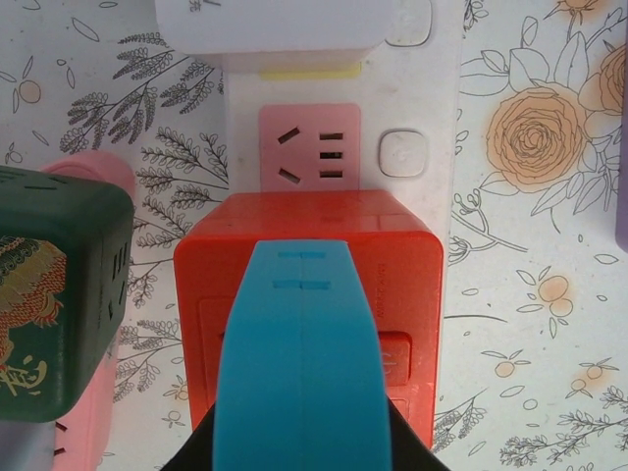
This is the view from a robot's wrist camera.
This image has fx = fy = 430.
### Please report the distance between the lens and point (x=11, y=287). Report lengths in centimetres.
roughly 9.4 centimetres

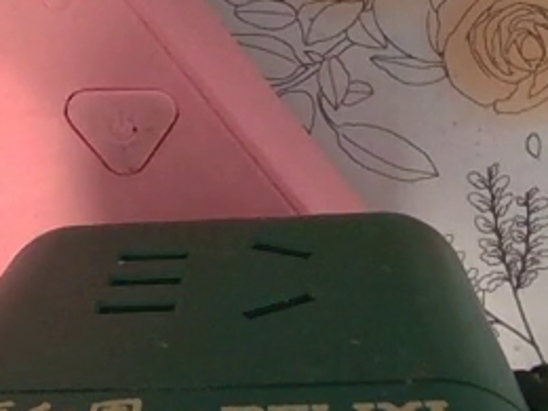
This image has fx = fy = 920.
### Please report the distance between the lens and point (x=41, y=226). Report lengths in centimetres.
roughly 13.3 centimetres

